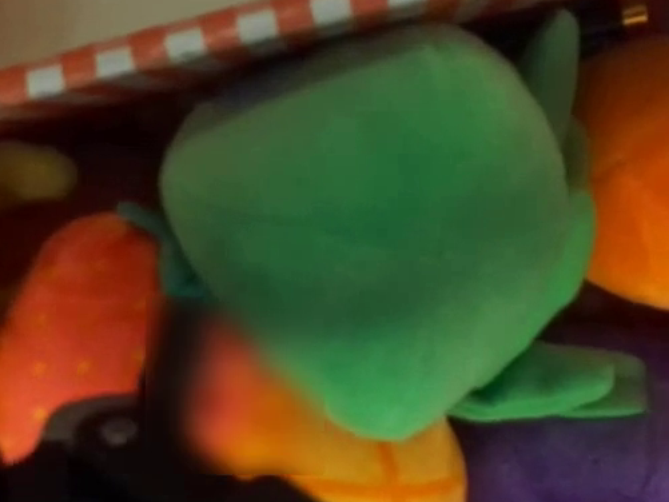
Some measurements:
Please report the distance between the lens and the strawberry. Tell me briefly.
Answer: 15.8 centimeters from the camera.
Who's closer to the camera, pixel column 508, row 434 or the green plush toy at column 369, row 207? Tell me briefly.
Answer: Looks like the green plush toy at column 369, row 207.
How far is pixel column 645, row 295 located from pixel column 473, row 119? Tell me briefly.
Answer: Around 7.2 centimeters, point to point.
Quick check: how far is pixel column 339, row 325 from pixel column 257, row 126? Answer in a sentence.
Answer: My estimate is 3.2 centimeters.
